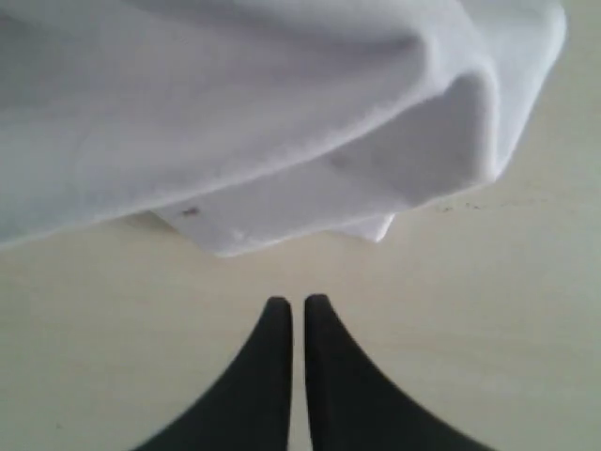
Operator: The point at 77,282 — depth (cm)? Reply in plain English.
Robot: Looks like 19.7 centimetres.
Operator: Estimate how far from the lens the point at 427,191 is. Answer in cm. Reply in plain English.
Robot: Its depth is about 20.7 centimetres.
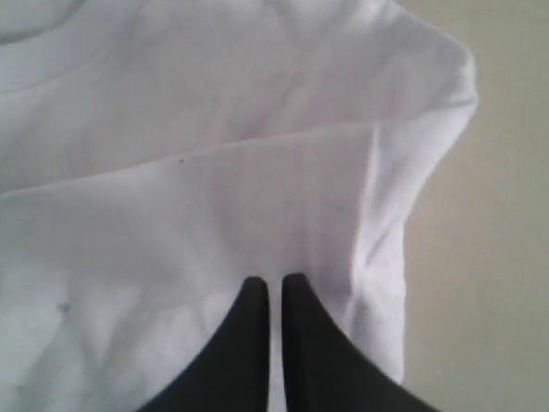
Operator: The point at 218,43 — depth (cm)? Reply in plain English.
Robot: Looks like 16.0 centimetres.
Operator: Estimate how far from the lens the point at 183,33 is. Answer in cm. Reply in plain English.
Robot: Its depth is about 15.9 centimetres.
